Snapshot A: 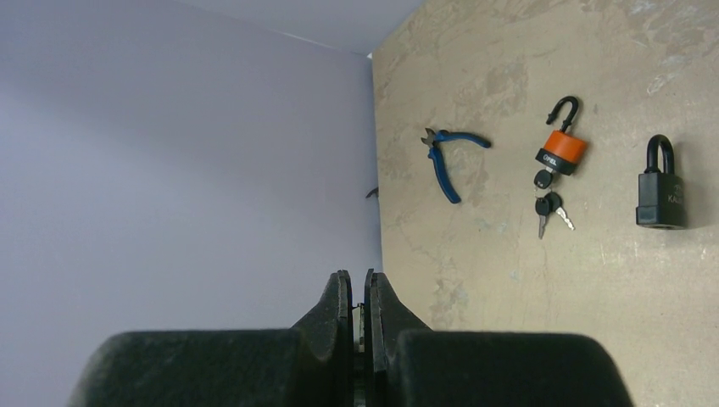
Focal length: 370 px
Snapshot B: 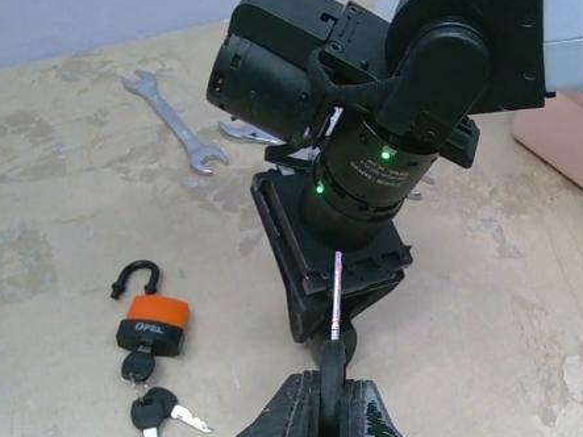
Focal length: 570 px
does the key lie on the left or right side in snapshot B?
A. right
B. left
B
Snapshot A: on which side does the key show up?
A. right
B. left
A
